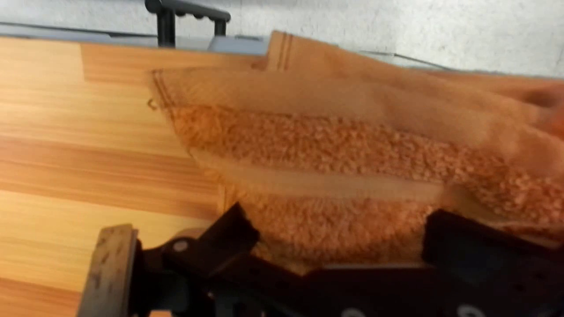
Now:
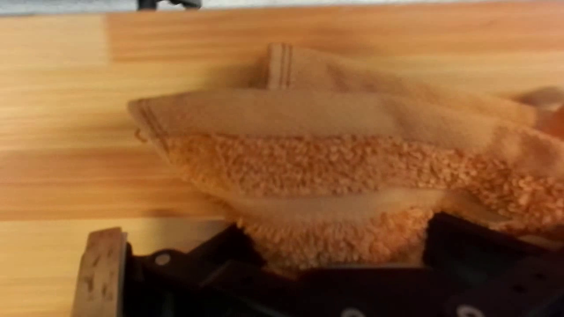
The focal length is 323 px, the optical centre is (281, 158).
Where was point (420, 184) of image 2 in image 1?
moved
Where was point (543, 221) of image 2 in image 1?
moved
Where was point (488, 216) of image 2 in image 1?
moved
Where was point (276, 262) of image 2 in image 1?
on the gripper
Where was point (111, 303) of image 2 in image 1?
on the gripper
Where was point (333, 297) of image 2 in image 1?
on the gripper
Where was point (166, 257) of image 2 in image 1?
on the gripper
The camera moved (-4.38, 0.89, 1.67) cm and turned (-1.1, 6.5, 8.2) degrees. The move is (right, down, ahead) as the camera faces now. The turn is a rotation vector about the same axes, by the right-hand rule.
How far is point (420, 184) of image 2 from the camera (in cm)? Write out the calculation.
Match in image 1: it moved, so can't triangulate
Estimated depth ≈ 12.1 cm
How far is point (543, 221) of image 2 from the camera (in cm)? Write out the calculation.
Match in image 1: it moved, so can't triangulate
Estimated depth ≈ 11.7 cm
